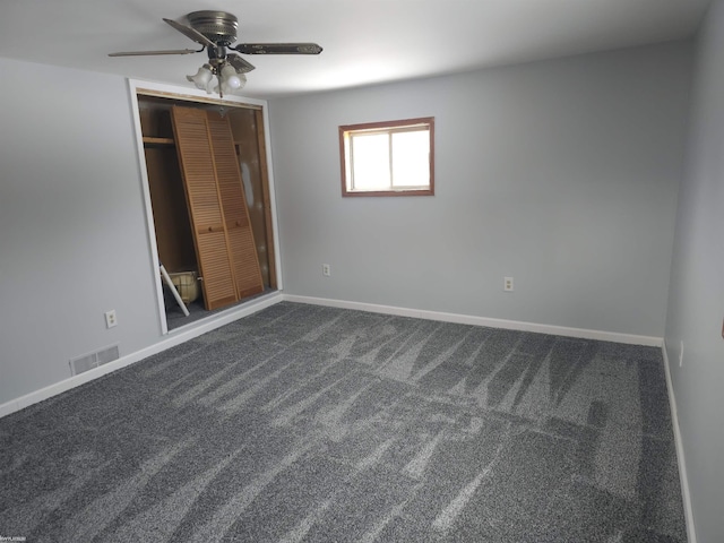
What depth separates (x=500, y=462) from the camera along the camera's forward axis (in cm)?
208

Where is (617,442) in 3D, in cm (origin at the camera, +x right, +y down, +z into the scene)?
(127, 85, 217)

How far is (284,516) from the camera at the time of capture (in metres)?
1.80

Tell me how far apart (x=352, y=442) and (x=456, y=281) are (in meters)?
2.04

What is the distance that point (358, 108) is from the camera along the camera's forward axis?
4.05 metres

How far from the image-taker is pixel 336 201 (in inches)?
172

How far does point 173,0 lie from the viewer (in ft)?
6.16

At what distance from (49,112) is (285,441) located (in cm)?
255

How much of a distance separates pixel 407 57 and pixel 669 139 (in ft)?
6.09

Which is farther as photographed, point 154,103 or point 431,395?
point 154,103

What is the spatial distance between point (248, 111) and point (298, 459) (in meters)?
3.65

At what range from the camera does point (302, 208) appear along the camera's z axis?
181 inches

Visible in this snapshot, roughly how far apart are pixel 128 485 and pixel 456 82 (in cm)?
353

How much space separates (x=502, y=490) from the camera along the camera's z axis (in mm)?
1898

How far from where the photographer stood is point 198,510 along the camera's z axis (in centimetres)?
184

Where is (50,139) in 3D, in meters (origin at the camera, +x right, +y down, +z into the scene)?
(-2.00, -0.85, 2.80)

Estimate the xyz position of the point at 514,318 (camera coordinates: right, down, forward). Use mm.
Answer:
(1305, 403, 3740)

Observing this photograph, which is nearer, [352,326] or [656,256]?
[656,256]

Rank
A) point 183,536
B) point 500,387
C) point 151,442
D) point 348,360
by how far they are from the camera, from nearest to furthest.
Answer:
point 183,536, point 151,442, point 500,387, point 348,360

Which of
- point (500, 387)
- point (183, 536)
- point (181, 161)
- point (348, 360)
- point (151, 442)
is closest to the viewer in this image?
point (183, 536)

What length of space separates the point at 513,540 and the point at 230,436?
1.49 meters

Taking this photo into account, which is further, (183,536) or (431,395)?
(431,395)

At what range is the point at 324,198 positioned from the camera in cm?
443
